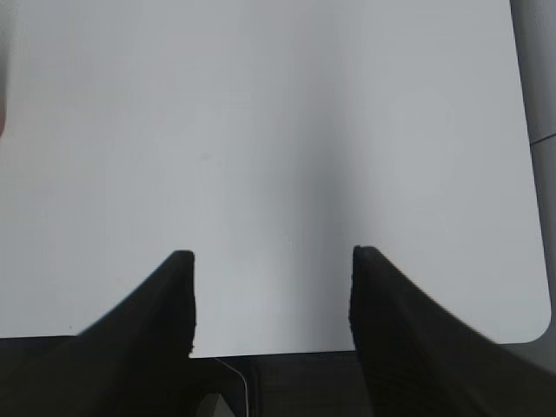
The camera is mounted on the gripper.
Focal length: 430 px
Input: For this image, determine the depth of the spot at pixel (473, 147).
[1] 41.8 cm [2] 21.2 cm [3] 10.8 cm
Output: [1] 41.8 cm
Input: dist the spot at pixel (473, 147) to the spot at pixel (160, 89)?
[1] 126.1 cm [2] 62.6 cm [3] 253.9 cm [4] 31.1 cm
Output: [4] 31.1 cm
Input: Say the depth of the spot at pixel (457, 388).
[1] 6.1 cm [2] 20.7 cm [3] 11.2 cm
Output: [1] 6.1 cm
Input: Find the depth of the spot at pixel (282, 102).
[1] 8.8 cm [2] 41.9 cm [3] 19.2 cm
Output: [2] 41.9 cm
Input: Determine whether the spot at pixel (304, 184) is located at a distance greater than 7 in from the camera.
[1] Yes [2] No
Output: [1] Yes
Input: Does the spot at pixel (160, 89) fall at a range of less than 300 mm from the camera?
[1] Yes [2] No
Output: [2] No
